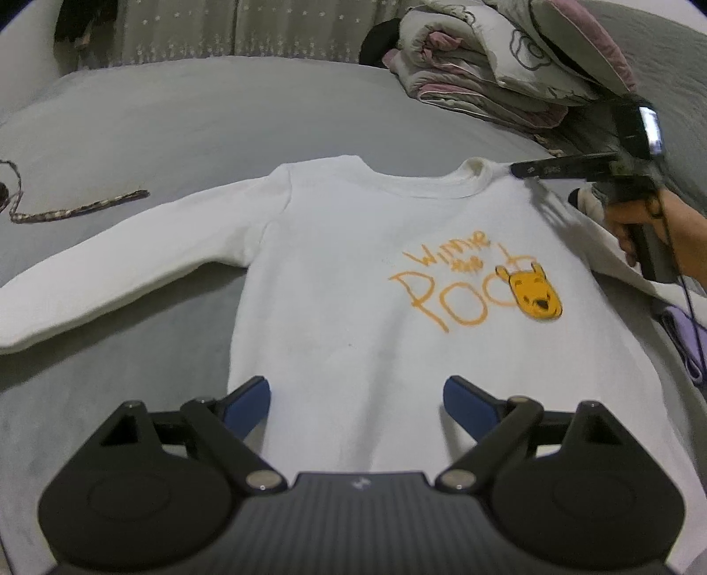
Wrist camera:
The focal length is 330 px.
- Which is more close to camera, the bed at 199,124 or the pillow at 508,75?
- The bed is the nearer one.
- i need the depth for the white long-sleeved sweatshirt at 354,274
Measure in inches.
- It's about 8.4 in away.
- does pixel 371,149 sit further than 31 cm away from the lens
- yes
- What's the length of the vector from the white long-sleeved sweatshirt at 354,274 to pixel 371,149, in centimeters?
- Close to 25.6 cm.
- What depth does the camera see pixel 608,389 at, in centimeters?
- 19.0 cm.
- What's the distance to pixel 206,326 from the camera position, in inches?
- About 6.8 in from the camera.
